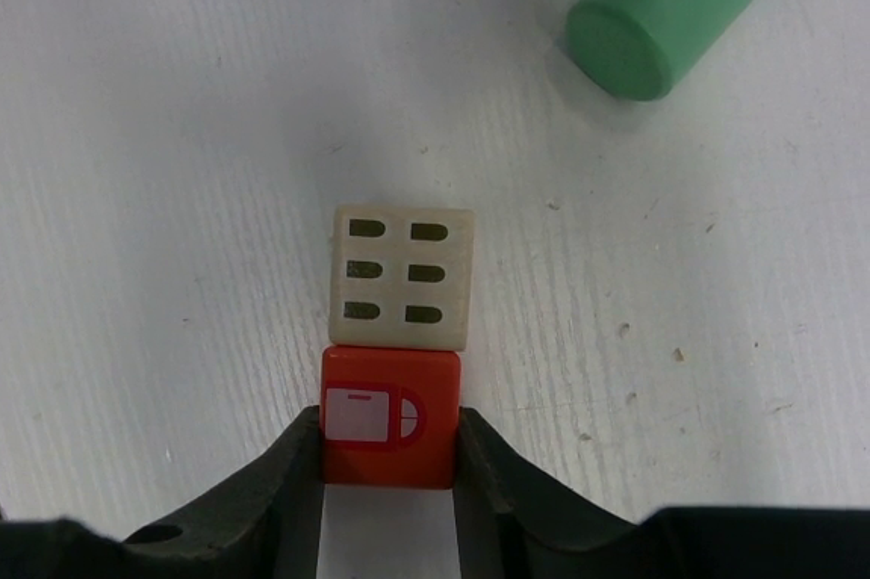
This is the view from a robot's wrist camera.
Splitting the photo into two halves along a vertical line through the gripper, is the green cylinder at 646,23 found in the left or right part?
right
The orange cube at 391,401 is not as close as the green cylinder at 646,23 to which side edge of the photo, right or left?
right
